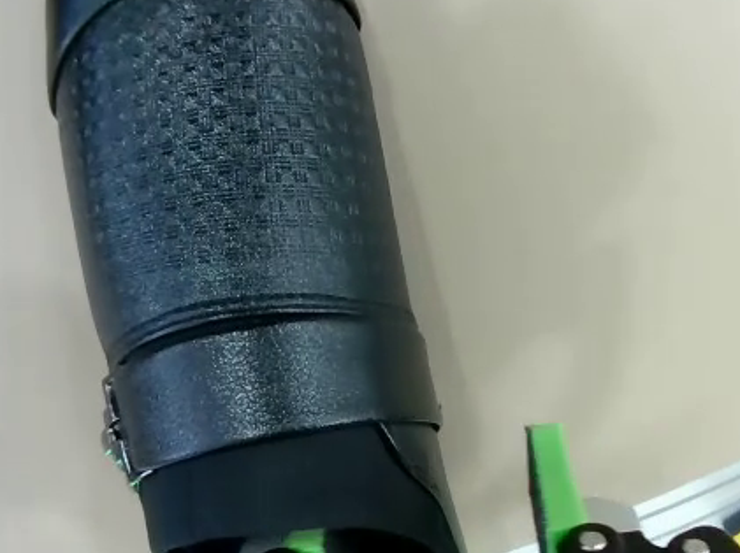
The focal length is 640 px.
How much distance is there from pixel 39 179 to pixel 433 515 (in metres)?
0.15

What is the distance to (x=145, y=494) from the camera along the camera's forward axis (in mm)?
119

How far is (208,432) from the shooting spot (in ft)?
0.37

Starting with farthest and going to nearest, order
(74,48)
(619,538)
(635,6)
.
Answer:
(635,6)
(74,48)
(619,538)

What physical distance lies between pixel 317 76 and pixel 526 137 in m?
0.08

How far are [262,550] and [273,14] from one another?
0.11 metres

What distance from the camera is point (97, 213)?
127 millimetres

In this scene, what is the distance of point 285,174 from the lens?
0.12 metres

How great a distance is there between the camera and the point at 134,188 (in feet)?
0.40

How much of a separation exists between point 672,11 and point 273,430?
16.4 cm

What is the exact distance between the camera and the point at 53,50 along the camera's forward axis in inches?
5.28

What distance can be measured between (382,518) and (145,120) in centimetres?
9.0

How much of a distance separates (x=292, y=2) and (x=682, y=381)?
19.1 cm

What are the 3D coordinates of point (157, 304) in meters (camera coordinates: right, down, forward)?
(-0.041, 0.005, 0.119)

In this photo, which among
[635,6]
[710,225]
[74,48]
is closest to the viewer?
[74,48]

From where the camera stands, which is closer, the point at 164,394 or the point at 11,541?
the point at 164,394

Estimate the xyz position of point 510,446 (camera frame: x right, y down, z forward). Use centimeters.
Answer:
(5.1, 6.3, 22.6)

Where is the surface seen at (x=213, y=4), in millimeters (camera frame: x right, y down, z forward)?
(-33, -56, 122)

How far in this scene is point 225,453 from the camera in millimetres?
112

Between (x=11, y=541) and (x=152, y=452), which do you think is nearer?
(x=152, y=452)

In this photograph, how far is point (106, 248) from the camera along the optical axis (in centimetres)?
12.6

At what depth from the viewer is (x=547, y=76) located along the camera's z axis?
0.18 meters

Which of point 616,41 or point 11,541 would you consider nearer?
point 616,41
